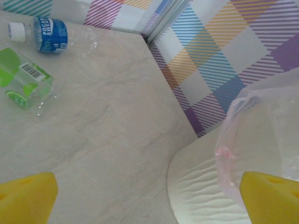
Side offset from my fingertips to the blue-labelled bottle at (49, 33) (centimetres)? Approximately 17.9 cm left.
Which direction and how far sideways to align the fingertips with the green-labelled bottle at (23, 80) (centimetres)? Maybe 18.1 cm left.
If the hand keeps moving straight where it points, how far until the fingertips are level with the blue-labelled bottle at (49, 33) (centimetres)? The blue-labelled bottle at (49, 33): 29.5 cm.
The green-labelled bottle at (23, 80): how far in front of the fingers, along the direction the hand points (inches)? Looks like 7.6 in.
